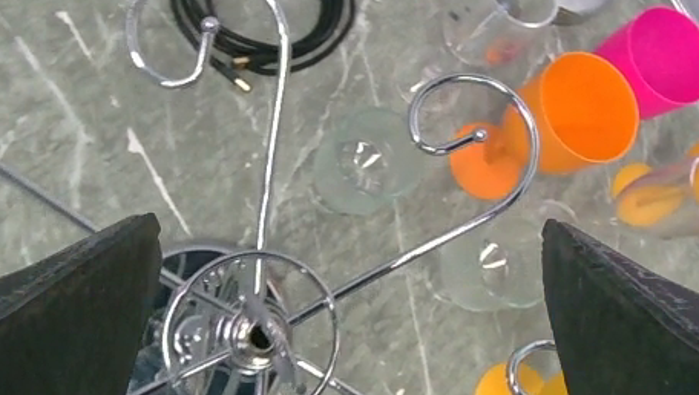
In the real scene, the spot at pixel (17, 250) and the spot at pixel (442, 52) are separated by 403mm, point to point.
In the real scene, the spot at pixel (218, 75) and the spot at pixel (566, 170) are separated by 297mm, point to point.
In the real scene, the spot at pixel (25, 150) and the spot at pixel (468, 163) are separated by 373mm, point to point.
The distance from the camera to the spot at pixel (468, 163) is 615mm.
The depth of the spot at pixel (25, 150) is 512mm.
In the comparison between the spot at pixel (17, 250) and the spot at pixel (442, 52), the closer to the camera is the spot at pixel (17, 250).
